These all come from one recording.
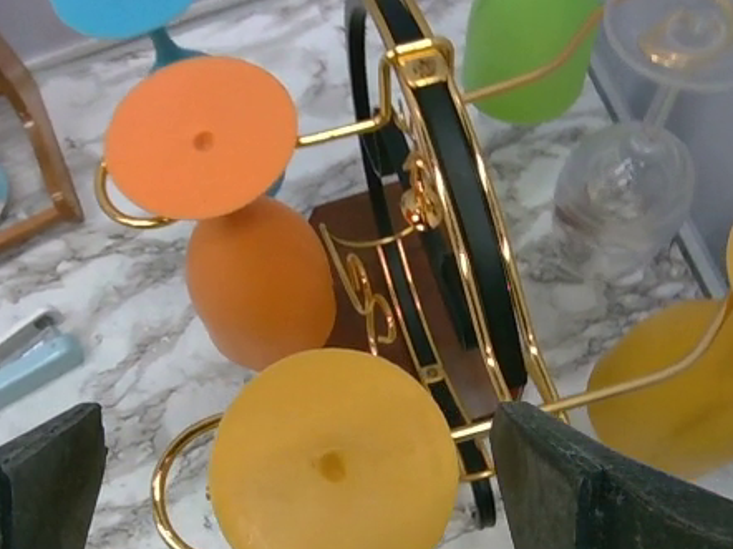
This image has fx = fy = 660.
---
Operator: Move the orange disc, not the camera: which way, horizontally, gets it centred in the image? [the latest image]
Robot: right
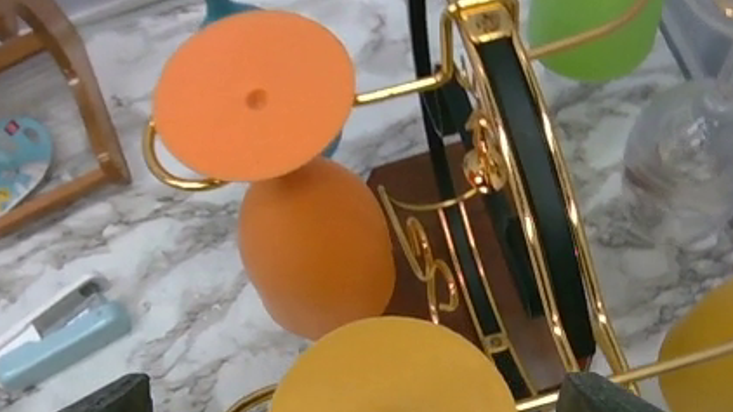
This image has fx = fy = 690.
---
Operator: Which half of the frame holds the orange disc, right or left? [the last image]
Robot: left
